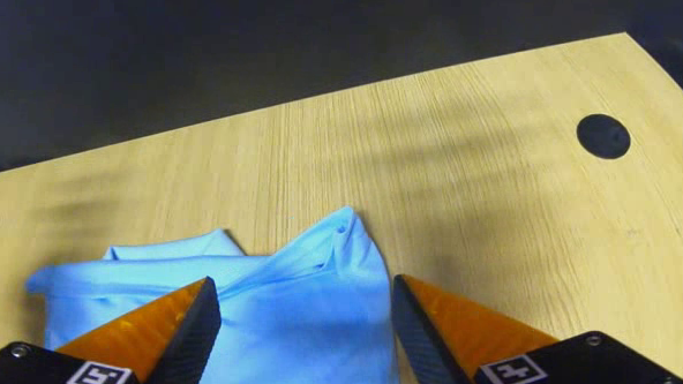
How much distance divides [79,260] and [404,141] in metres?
0.354

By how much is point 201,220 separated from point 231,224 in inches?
1.25

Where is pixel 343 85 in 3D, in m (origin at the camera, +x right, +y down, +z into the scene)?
(0.003, -0.120, 0.356)

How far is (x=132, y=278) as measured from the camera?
284mm

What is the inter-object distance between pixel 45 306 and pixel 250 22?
38.9 centimetres

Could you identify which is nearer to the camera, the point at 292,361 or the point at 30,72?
the point at 292,361

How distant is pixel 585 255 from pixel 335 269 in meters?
0.183

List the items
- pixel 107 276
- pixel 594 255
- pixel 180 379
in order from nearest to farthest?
pixel 180 379
pixel 594 255
pixel 107 276

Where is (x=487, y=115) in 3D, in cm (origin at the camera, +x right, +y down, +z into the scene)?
(13.2, -7.1, 30.6)

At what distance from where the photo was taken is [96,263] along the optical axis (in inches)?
11.52

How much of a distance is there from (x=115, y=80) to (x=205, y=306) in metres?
0.290

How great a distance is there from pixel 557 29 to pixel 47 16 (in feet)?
1.592

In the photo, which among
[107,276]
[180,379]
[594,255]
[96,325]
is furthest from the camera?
[107,276]

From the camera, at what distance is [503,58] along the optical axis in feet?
1.104

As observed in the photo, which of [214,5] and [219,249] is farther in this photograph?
[219,249]

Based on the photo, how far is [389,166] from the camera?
30.3 cm

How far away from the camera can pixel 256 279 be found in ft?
0.876

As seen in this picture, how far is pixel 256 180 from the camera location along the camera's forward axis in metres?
0.326

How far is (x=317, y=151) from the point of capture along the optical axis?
33.0cm

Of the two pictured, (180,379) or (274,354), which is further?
(274,354)

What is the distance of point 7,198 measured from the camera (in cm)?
39.8

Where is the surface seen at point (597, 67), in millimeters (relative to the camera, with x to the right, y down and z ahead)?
(274, -128, 299)

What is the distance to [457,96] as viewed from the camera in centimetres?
32.6
